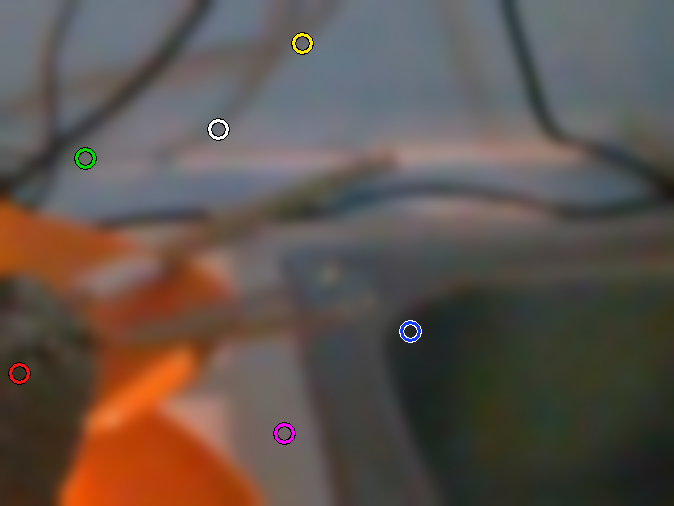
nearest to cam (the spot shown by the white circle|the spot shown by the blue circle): spot shown by the blue circle
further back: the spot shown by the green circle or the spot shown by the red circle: spot shown by the green circle
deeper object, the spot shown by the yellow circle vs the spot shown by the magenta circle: spot shown by the yellow circle
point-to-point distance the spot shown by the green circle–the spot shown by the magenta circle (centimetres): 26
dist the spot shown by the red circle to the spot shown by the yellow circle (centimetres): 52
